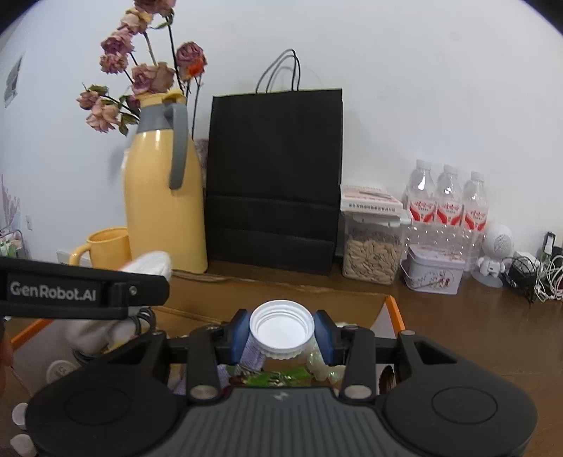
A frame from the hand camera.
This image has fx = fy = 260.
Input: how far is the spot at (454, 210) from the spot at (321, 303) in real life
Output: About 35.5 centimeters.
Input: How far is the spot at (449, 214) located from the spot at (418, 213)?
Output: About 6.9 centimeters.
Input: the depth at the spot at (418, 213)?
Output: About 44.3 centimeters.
